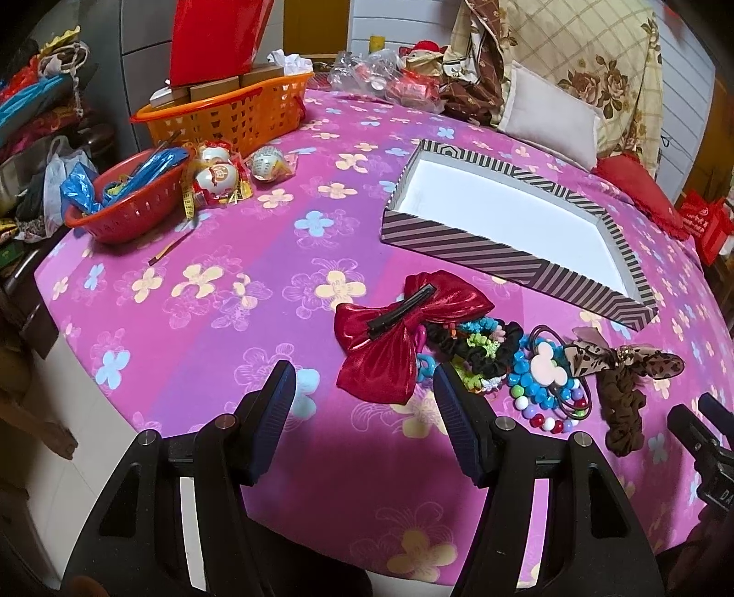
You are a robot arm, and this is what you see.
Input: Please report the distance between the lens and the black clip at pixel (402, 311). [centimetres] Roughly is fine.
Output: 18 cm
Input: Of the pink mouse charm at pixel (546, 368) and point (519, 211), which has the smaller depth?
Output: The pink mouse charm at pixel (546, 368)
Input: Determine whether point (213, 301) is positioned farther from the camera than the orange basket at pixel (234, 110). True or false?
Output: False
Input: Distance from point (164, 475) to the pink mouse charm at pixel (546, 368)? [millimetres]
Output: 217 mm
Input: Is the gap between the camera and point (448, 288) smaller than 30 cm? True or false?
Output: True
